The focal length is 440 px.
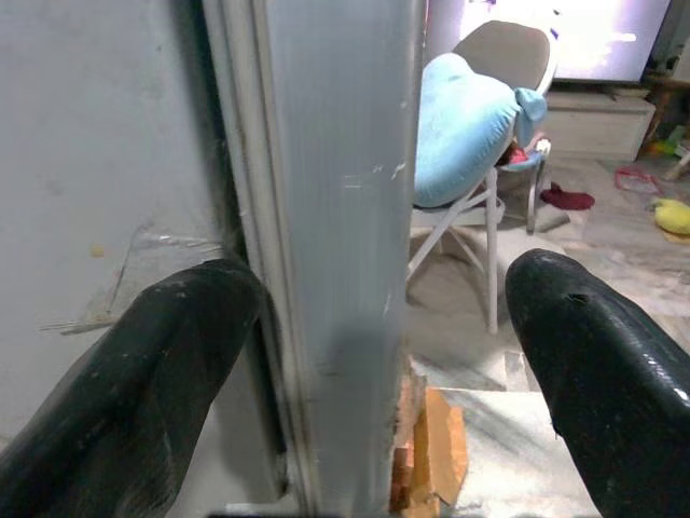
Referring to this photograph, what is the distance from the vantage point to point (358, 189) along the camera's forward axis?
94mm

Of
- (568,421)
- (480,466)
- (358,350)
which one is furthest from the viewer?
(480,466)

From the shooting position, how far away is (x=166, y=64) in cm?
7.7

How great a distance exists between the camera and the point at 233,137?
0.089 meters

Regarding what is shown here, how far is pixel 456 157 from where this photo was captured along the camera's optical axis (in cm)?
83.9

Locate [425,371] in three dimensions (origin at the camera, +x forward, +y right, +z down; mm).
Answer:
(1044, 180, 268)

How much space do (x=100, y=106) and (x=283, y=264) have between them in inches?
1.85

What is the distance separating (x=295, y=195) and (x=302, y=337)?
4.2cm

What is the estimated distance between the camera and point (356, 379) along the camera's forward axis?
132mm

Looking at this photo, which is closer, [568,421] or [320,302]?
[568,421]

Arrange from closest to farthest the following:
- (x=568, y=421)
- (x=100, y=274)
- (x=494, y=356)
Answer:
(x=568, y=421), (x=100, y=274), (x=494, y=356)

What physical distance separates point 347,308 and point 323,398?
34 millimetres

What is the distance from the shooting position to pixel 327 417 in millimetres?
138

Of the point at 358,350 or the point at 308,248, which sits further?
the point at 358,350

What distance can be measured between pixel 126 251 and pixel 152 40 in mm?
46

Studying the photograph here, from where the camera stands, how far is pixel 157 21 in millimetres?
73

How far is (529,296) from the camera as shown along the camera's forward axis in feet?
0.292

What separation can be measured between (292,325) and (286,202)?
36 mm

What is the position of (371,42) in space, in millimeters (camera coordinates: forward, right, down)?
(75, 4, -37)

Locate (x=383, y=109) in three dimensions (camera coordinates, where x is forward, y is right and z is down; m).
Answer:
(0.085, 0.007, -0.029)

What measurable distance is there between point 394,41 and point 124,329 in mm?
66

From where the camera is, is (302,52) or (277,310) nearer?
(302,52)

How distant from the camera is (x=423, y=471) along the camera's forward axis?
80.8cm
